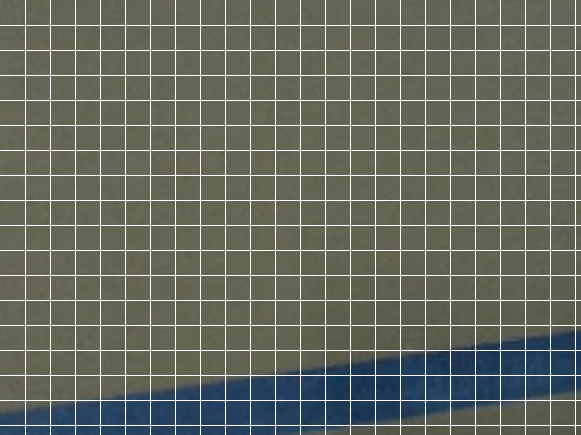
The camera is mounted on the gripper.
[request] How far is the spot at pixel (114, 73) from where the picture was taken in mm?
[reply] 172 mm
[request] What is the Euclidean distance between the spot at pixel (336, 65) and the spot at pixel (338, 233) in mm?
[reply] 29 mm
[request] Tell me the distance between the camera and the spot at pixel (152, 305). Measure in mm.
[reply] 165 mm
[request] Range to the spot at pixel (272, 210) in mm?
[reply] 167 mm
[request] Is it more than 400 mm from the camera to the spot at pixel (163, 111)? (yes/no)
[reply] No
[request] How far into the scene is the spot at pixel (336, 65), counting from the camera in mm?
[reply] 172 mm
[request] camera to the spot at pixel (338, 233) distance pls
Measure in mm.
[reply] 166 mm
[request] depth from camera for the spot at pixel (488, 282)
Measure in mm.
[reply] 164 mm
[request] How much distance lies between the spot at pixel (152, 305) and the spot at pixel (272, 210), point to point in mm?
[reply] 25 mm
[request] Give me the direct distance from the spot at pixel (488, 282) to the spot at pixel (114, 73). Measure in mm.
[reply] 71 mm
